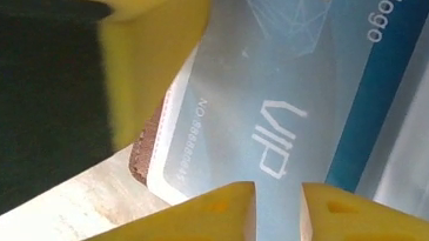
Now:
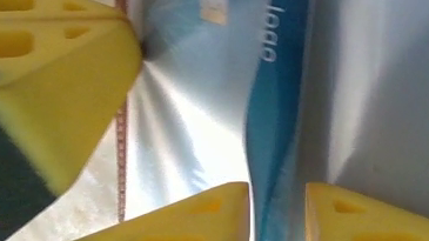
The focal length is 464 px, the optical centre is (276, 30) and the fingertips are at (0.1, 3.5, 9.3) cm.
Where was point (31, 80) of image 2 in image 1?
[143, 21]
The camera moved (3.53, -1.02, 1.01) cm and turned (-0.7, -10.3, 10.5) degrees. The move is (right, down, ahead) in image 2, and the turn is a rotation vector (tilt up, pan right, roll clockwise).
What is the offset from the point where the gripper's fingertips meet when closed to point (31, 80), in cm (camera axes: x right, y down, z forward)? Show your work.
Match in image 1: (143, 21)
Lens distortion: small
Without the rotation = (143, 21) rotated by (0.7, 10.3, -10.5) degrees = (229, 32)
Parallax in x = 229 - 31 = 198 px
Pixels from centre = 229 - 276 = -47 px
Depth = (focal length * move right - pixels from centre * move ahead) / parallax = (464 * 3.53 - (-47) * 1.01) / 198 = (1637.92 - (-47.47)) / 198 = 1685.39 / 198 = 8.5 cm
Right of the camera = (x - centre x) * depth / focal length = (31 - 276) * 8.5 / 464 = -4.5 cm
Down from the camera = (y - centre y) * depth / focal length = (80 - 30) * 8.5 / 464 = 0.9 cm
Offset = (right, down, depth) - fingertips = (-4.5, 0.9, 8.5) - (0.1, 3.5, 9.3) = (-4.6, -2.6, -0.8) cm
If I closed now, would that point be between the fingertips? no
